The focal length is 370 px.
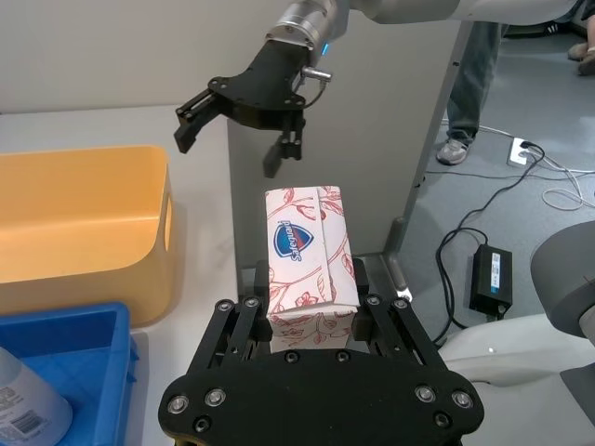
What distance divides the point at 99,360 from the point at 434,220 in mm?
1416

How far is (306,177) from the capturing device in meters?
1.00

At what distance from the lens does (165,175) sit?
0.42 meters

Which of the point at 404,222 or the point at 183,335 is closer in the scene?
the point at 183,335

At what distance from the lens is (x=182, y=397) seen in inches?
4.07

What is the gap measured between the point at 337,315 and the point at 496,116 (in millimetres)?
2477

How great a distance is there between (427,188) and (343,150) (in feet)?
2.89

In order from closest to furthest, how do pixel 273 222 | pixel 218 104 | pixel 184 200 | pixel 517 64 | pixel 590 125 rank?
pixel 273 222 < pixel 218 104 < pixel 184 200 < pixel 590 125 < pixel 517 64

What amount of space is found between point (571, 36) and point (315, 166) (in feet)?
12.67

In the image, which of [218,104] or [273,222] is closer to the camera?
[273,222]

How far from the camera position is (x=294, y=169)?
3.195ft

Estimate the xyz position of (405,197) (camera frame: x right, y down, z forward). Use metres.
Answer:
(0.344, -0.084, 1.153)

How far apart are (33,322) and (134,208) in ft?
0.63

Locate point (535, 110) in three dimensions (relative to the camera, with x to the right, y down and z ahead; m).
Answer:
(1.523, -0.727, 2.305)

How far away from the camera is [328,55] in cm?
77.4

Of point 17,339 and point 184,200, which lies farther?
point 184,200

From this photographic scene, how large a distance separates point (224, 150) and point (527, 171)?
176.7 cm

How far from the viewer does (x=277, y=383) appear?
108mm

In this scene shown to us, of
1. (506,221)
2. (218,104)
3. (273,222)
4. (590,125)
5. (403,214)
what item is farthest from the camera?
(590,125)

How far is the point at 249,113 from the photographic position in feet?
1.01

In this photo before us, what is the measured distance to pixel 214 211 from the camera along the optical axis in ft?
1.76

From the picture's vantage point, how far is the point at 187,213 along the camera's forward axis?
0.53 m

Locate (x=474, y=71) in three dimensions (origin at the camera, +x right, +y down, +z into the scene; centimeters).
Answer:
(75.5, -65.0, 154.0)
